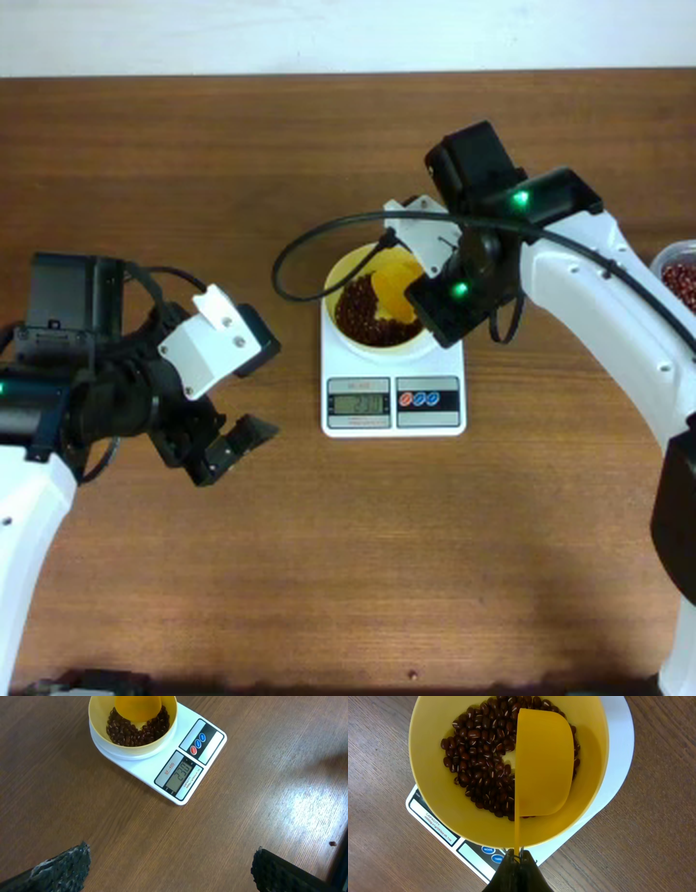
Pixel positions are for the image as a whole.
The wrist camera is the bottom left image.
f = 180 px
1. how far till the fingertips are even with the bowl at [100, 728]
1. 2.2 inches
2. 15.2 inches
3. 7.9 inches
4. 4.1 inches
3
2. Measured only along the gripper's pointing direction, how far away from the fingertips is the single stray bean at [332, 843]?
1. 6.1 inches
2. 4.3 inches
1
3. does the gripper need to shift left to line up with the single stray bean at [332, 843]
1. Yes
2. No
2
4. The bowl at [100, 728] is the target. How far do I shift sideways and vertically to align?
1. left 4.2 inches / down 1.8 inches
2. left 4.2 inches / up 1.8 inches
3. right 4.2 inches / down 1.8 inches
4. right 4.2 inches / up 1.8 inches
2
